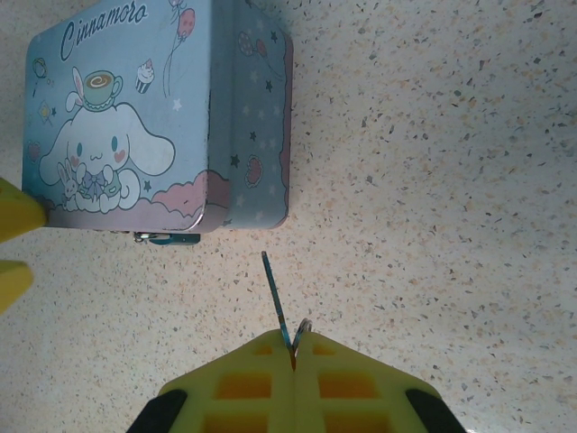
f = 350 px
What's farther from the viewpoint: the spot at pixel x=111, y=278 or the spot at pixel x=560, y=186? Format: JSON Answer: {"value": "spot at pixel x=111, y=278"}
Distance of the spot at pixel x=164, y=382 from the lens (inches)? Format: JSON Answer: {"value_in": 10.6}
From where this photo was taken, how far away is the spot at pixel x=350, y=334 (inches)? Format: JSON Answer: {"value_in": 7.7}
